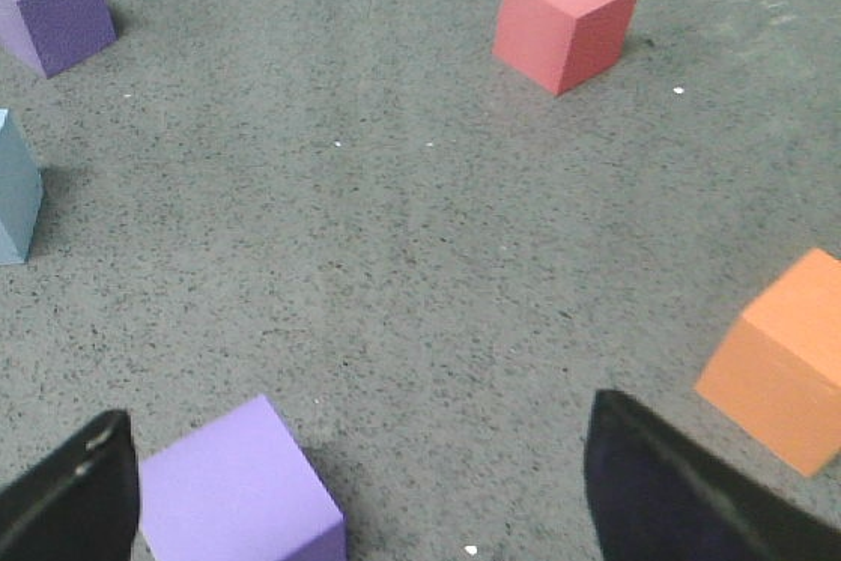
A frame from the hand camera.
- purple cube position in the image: (x=241, y=518)
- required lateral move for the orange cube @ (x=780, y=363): right
